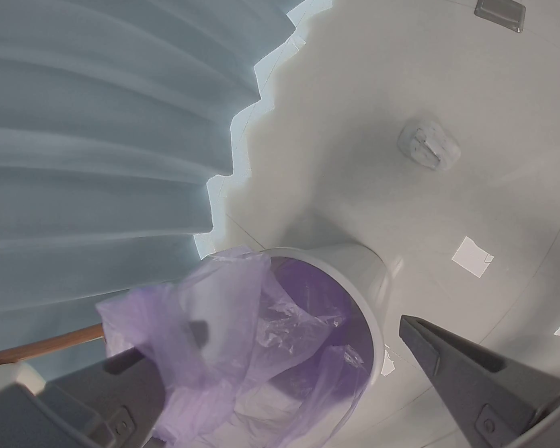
Estimate depth: point 393,185. Report lengths in centimeters. Format: JSON
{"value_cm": 36.2}

Find out if point 277,122 is farther than 30 centimetres from the camera
Format: JSON
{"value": true}

At what distance from the camera does point 333,82 appear (centimeters)? Format: JSON
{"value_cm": 41.1}

What's the straight distance from point 427,138 over to point 393,185 (centimeters)? Format: JSON
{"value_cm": 12.3}

What's the depth to point 362,139 (centimeters)? Format: JSON
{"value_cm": 39.0}

